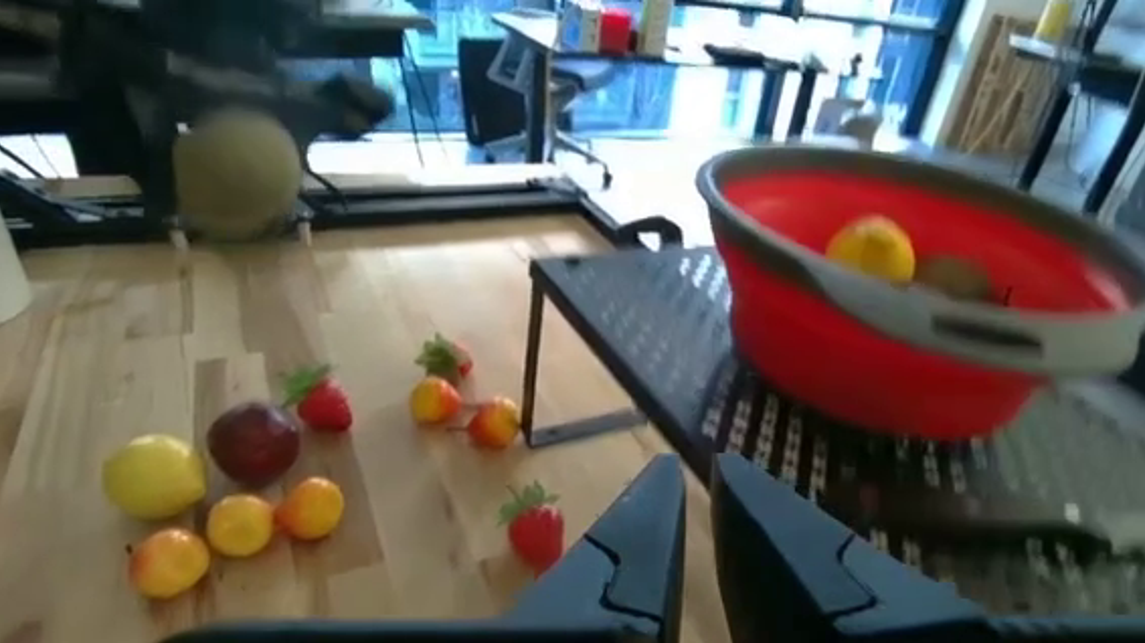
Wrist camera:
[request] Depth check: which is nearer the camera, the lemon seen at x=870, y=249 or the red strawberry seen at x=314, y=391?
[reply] Should be the lemon.
